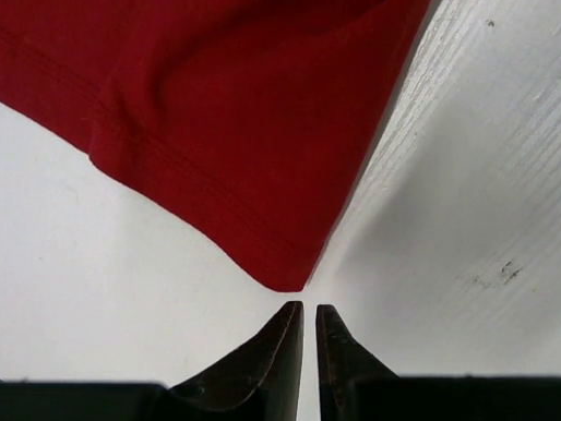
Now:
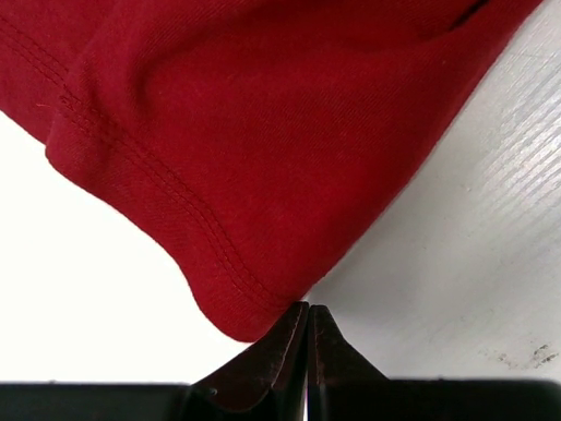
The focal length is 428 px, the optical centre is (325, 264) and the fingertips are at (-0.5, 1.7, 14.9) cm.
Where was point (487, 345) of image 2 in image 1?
[462, 269]
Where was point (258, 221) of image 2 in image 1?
[264, 185]
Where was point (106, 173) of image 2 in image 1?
[136, 168]
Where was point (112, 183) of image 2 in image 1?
[142, 175]
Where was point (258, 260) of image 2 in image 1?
[273, 215]
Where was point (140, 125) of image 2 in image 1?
[159, 125]
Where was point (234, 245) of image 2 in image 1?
[250, 207]
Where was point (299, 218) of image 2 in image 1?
[294, 177]
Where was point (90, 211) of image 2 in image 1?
[128, 196]
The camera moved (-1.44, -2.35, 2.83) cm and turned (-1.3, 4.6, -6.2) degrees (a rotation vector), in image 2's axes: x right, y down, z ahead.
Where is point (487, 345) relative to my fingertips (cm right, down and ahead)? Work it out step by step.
In image 1: (462, 269)
Lens distortion: small
Without the rotation = (462, 269) rotated by (1.3, -4.6, 6.2) degrees = (424, 272)
Shift in y = 272 - 345 = -73 px
Pixels from centre = 272 - 264 = 8 px
Depth = (focal length * move down - pixels from centre * move ahead) / shift = (428 * (-2.35) - 8 * 2.83) / (-73) = (-1005.8 - 22.64) / (-73) = -1028.44 / (-73) = 14.1 cm
Right of the camera = (x - centre x) * depth / focal length = (487 - 325) * 14.1 / 428 = 5.3 cm
Down from the camera = (y - centre y) * depth / focal length = (345 - 264) * 14.1 / 428 = 2.7 cm
From the fingertips = (right, down, depth) - fingertips = (5.3, 2.7, 14.1) - (-0.5, 1.7, 14.9) = (5.8, 1.0, -0.8) cm
Is that point where the fingertips would close? no
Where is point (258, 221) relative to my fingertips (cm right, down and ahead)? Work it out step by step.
In image 1: (264, 185)
Lens distortion: small
Without the rotation = (264, 185) rotated by (1.3, -4.6, 6.2) degrees = (238, 166)
Shift in y = 166 - 221 = -55 px
Pixels from centre = 166 - 264 = -98 px
Depth = (focal length * move down - pixels from centre * move ahead) / shift = (428 * (-2.35) - (-98) * 2.83) / (-55) = (-1005.8 - (-277.34)) / (-55) = -728.46 / (-55) = 13.2 cm
Right of the camera = (x - centre x) * depth / focal length = (258 - 325) * 13.2 / 428 = -2.1 cm
Down from the camera = (y - centre y) * depth / focal length = (221 - 264) * 13.2 / 428 = -1.3 cm
From the fingertips = (right, down, depth) - fingertips = (-2.1, -1.3, 13.2) - (-0.5, 1.7, 14.9) = (-1.6, -3.0, -1.7) cm
Is that point where the fingertips would close? no
